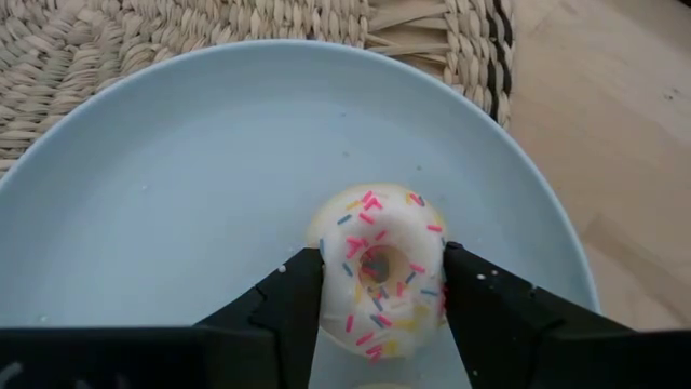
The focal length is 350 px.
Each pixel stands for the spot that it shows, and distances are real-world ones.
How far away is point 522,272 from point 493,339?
38mm

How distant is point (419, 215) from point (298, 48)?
2.70 inches

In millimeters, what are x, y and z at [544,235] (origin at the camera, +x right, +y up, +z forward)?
(59, -11, 104)

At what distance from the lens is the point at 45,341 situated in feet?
0.11

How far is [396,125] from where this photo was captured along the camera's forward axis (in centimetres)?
11.8

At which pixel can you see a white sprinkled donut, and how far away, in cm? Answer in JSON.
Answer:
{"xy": [378, 265], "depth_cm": 9.7}

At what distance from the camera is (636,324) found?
118mm

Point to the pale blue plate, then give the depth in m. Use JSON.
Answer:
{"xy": [195, 205], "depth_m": 0.122}

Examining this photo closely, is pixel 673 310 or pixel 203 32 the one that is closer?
pixel 673 310

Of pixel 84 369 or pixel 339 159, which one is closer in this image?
pixel 84 369

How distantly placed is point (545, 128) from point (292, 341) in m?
0.13

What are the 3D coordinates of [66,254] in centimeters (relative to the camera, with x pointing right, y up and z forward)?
(-9.2, -1.9, 11.4)

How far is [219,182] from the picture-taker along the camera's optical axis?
12.4cm

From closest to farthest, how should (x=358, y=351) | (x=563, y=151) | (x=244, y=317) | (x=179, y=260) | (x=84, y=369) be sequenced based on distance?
1. (x=84, y=369)
2. (x=244, y=317)
3. (x=358, y=351)
4. (x=179, y=260)
5. (x=563, y=151)

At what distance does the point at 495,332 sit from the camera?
7.3 centimetres

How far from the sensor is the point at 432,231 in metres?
0.10

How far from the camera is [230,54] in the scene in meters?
0.12

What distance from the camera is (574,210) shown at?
129mm

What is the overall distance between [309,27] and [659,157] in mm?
150
